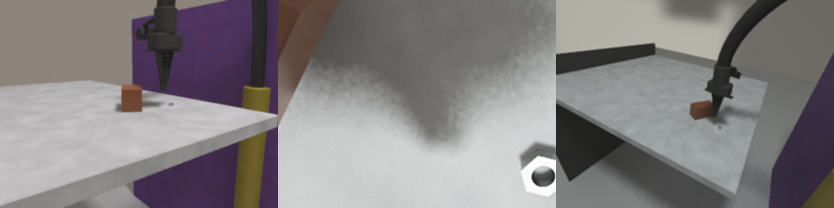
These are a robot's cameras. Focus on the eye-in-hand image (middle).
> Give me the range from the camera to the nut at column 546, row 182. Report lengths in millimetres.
197 millimetres
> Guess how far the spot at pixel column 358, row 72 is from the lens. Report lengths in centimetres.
19.3 centimetres
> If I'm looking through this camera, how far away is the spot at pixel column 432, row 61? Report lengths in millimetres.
189 millimetres
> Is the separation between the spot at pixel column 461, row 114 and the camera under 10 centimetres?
no
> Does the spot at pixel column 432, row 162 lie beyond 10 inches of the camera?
no
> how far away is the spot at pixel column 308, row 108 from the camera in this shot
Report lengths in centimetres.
19.9 centimetres
